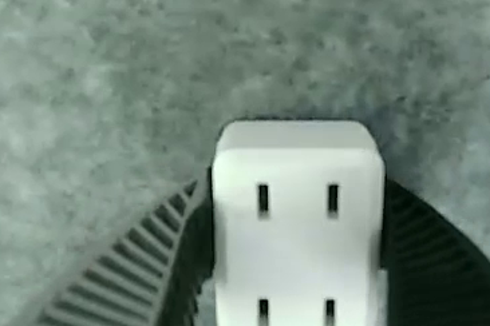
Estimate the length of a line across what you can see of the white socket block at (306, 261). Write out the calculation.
Real span ~ 2.8 cm
Opposite edges: (216, 261), (378, 261)
Span in pixels = 378 - 216 = 162 px
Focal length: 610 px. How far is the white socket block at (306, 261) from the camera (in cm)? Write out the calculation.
Depth = focal length * real span / span in pixels = 610 * 2.8 / 162 = 10.5 cm
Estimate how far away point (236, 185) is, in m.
0.099
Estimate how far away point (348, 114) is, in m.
0.109
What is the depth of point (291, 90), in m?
0.107
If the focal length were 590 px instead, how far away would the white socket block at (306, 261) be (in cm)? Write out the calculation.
Depth = focal length * real span / span in pixels = 590 * 2.8 / 162 = 10.2 cm
